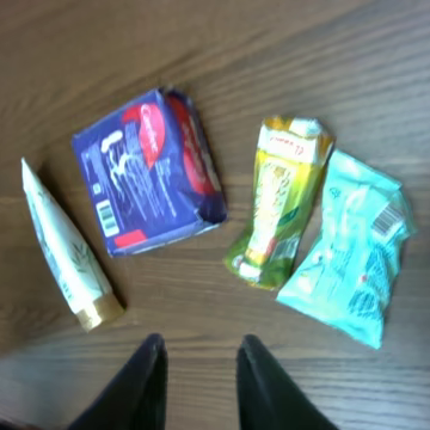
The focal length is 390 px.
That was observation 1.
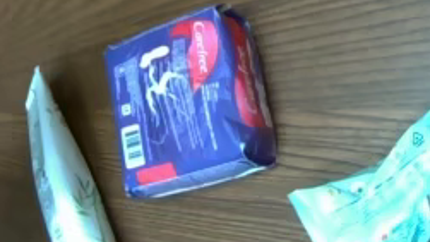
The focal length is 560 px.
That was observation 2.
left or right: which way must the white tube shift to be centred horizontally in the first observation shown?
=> right
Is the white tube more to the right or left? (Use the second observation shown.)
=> left
